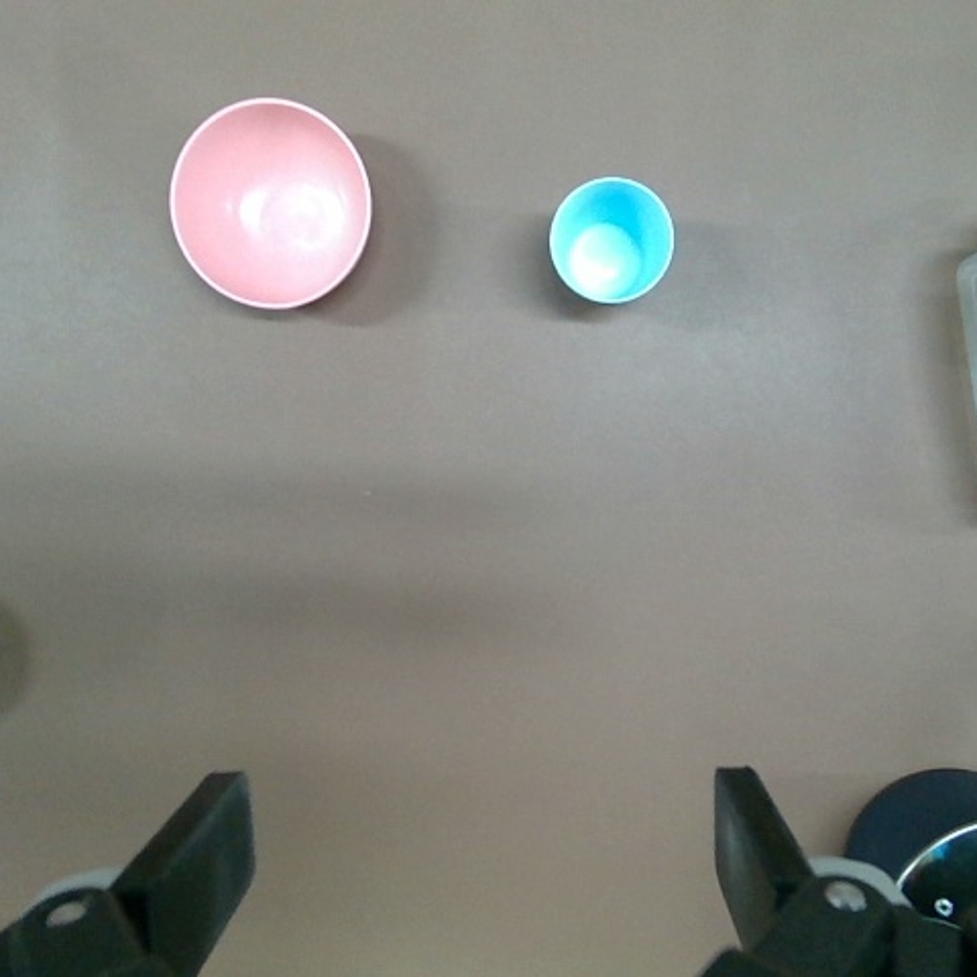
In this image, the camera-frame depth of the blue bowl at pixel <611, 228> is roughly 54.9 cm.
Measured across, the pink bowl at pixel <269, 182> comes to 13.3 cm.
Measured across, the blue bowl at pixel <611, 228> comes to 8.1 cm.
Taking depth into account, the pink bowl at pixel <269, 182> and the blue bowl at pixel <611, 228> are 24.3 cm apart.
